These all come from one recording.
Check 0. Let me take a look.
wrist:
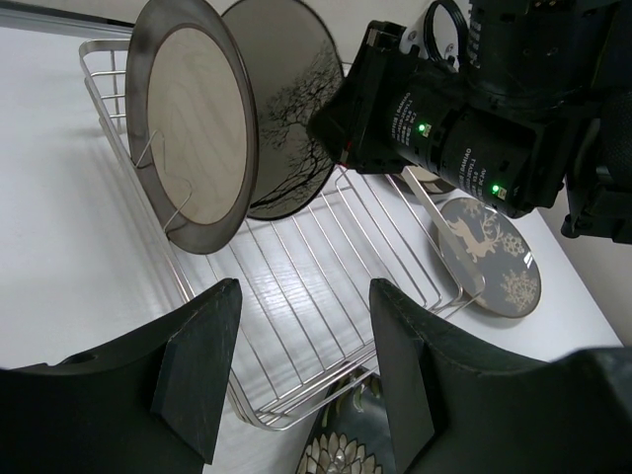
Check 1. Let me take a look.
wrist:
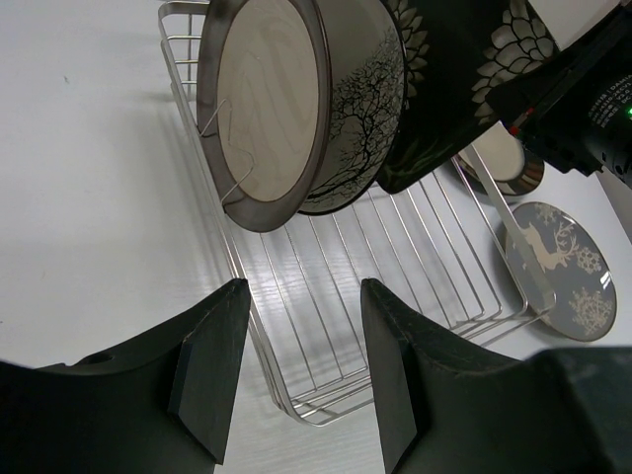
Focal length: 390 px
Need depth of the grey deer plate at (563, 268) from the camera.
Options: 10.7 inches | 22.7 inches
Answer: 22.7 inches
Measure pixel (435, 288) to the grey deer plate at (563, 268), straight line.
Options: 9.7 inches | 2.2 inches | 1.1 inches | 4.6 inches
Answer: 9.7 inches
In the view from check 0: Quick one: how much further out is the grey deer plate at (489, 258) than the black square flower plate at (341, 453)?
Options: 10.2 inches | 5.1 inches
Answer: 10.2 inches
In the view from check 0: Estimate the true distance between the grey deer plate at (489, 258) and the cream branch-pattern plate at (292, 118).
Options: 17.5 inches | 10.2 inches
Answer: 17.5 inches
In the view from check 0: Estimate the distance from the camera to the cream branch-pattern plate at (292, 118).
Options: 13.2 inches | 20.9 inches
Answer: 13.2 inches
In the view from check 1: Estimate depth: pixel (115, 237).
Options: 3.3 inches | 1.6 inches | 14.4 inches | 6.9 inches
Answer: 14.4 inches
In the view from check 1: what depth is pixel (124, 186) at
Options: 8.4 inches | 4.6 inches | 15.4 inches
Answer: 15.4 inches
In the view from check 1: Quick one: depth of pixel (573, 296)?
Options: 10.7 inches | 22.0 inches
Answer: 22.0 inches
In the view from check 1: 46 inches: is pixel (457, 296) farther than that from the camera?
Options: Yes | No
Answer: No
